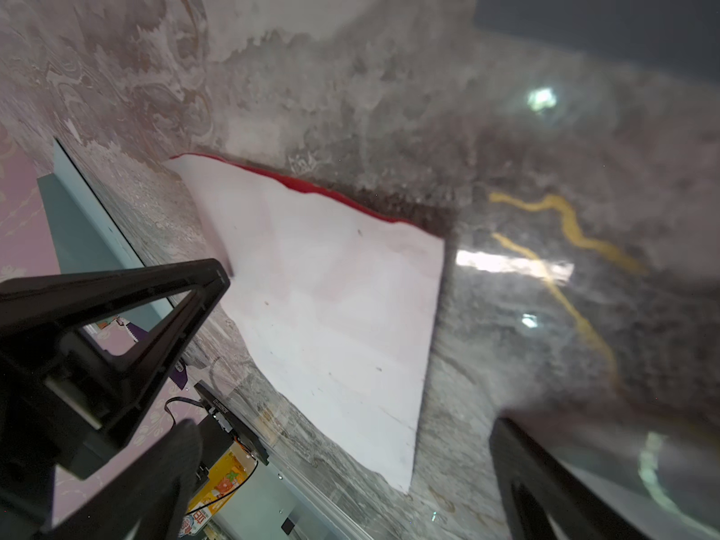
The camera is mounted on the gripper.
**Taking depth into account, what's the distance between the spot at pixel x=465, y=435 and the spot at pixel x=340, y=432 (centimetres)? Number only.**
10.6

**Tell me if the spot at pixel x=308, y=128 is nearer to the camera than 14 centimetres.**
Yes

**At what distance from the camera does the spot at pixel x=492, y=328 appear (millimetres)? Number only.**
82

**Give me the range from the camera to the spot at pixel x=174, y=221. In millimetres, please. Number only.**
185

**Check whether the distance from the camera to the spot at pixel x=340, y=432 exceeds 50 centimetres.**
No

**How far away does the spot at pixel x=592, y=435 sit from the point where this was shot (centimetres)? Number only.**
8.1

